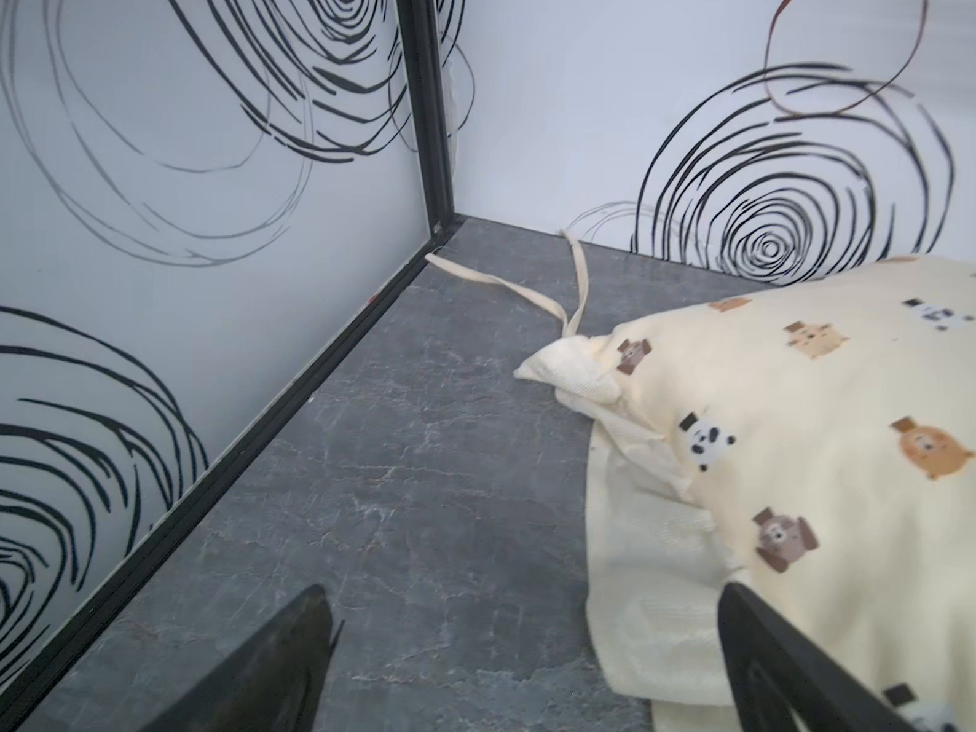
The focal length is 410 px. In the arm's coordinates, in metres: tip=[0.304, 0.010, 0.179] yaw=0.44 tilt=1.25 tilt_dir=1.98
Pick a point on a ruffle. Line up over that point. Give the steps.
Ruffle: pixel (651, 570)
Going straight down, the gripper lands at: (501, 706)
Offset right in the image ≈ 0.090 m
Offset up in the image ≈ 0.063 m
Image right, in the arm's axes = (cos(yaw), sin(yaw)) = (cos(0.44), sin(0.44)) = (0.905, 0.426)
Image up, in the arm's axes = (-sin(yaw), cos(yaw)) = (-0.426, 0.905)
Move = offset right · image right + offset up · image up = 0.090 · (0.905, 0.426) + 0.063 · (-0.426, 0.905) = (0.055, 0.095) m
Goal = tip + move = (0.304, 0.010) + (0.055, 0.095) = (0.359, 0.105) m
Length of the move = √(0.055² + 0.095²) = 0.110 m
Lined up before moving (within 0.02 m)? 0.110 ≥ 0.02, so no
